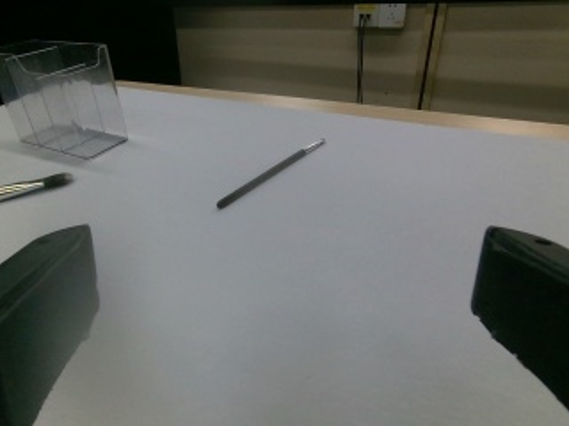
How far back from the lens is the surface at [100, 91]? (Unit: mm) 367 mm
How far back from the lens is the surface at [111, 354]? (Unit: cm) 18.9 cm
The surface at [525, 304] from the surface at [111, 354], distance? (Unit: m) 0.182 m
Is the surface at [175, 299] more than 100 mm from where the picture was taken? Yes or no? yes
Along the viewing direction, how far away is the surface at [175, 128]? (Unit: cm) 43.4 cm
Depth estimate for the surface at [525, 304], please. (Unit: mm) 81 mm
